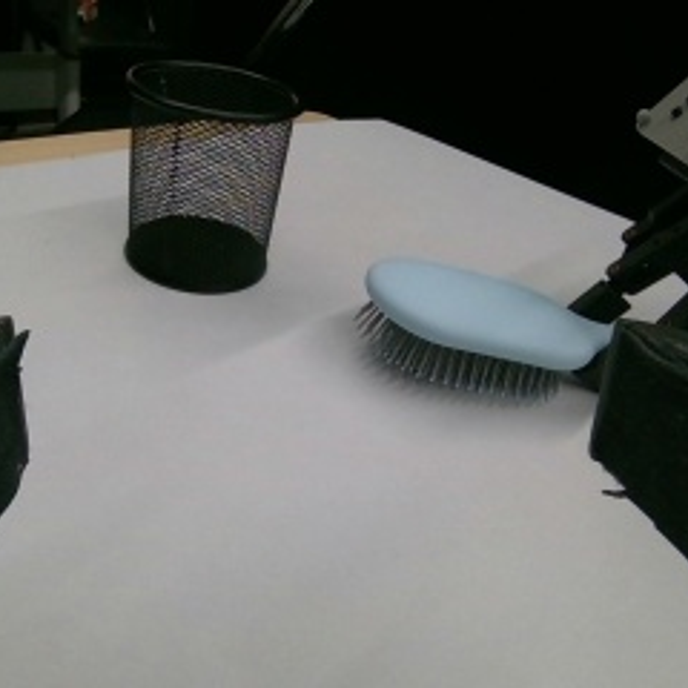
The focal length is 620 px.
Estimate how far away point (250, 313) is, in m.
0.331
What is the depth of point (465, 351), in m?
0.290
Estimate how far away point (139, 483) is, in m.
0.225
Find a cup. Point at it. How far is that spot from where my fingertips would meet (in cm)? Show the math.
Where the fingertips would meet: pixel (324, 355), depth ~ 11.2 cm
Cup: pixel (196, 110), depth ~ 27.8 cm
Forward = object depth - fingertip depth = 27.8 - 11.2 = 16.6 cm
Right of the fingertips ~ -4.2 cm
Down from the fingertips ~ -10.7 cm
Distance = sqrt(forward**2 + right**2 + down**2) = sqrt(16.6**2 + (-4.2)**2 + (-10.7)**2) = 20.2 cm
